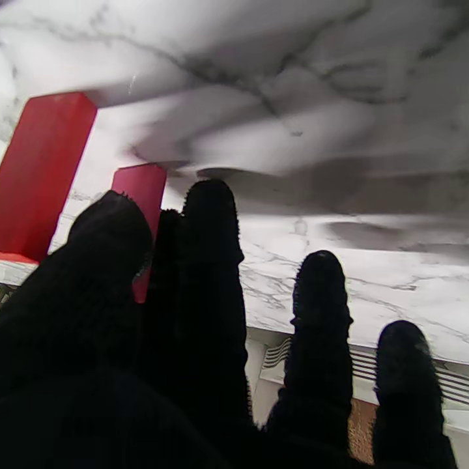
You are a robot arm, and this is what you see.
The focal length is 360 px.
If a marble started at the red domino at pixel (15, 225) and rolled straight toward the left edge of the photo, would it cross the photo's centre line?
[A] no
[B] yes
A

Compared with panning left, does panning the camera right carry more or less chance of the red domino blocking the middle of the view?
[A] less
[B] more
A

